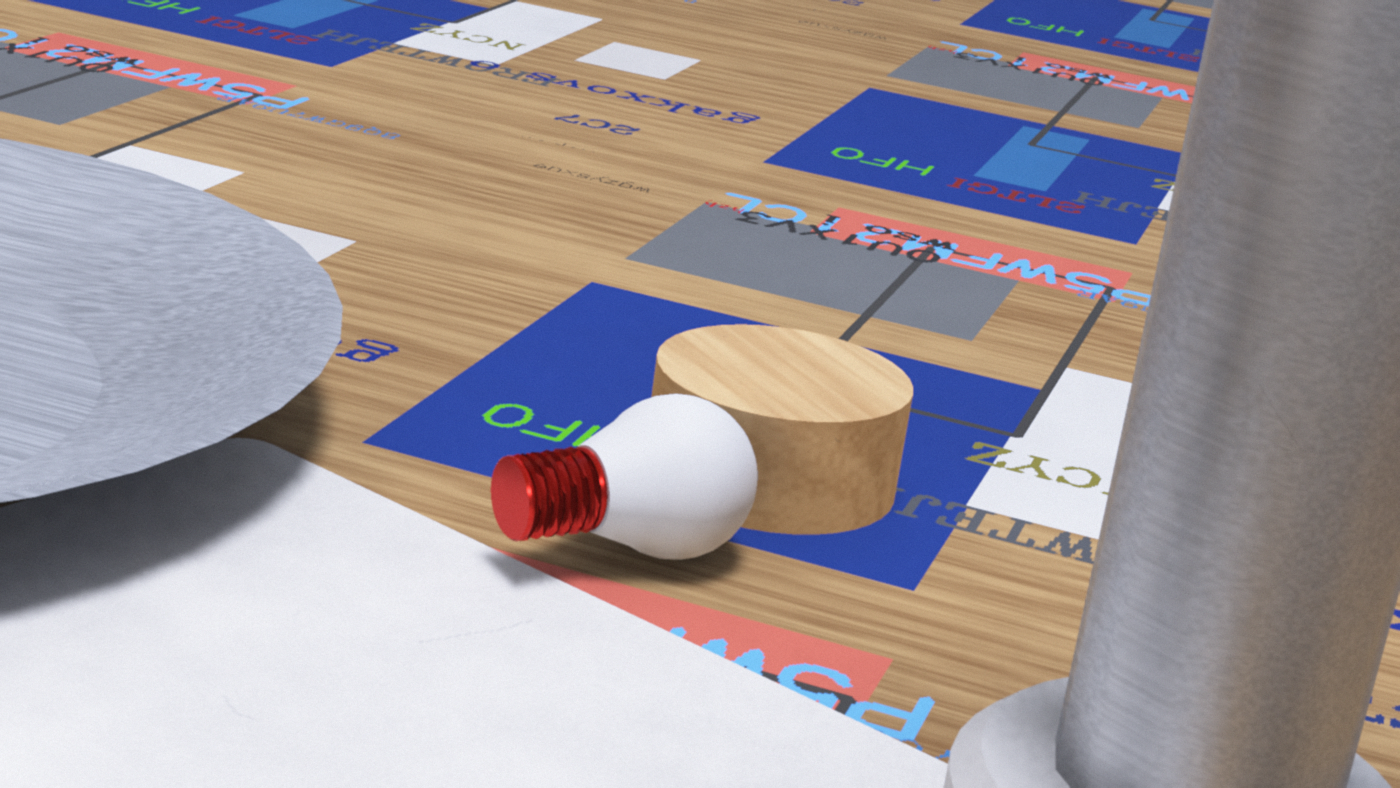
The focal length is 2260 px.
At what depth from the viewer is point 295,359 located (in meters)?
0.462

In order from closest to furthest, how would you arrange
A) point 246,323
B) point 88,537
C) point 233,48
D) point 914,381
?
1. point 88,537
2. point 246,323
3. point 914,381
4. point 233,48

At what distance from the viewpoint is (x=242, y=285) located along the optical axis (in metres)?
0.511

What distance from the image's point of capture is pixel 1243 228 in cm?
27.9

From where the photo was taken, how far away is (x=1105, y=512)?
314 mm

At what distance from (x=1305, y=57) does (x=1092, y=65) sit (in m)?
0.686

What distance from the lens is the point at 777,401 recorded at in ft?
1.535

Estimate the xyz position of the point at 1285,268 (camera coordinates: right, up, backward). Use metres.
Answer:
(0.072, 0.015, -0.277)

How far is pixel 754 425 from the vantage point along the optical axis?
461 mm

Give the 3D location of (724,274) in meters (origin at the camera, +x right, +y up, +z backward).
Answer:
(0.007, 0.033, -0.622)

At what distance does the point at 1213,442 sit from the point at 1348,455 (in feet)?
0.055

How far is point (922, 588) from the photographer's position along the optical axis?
1.487 ft

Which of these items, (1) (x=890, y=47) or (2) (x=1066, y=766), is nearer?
(2) (x=1066, y=766)

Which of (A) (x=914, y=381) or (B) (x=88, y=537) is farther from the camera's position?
(A) (x=914, y=381)

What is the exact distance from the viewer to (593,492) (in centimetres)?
42.8

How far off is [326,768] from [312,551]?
7.8 cm

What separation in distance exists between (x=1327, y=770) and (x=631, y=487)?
0.162 m
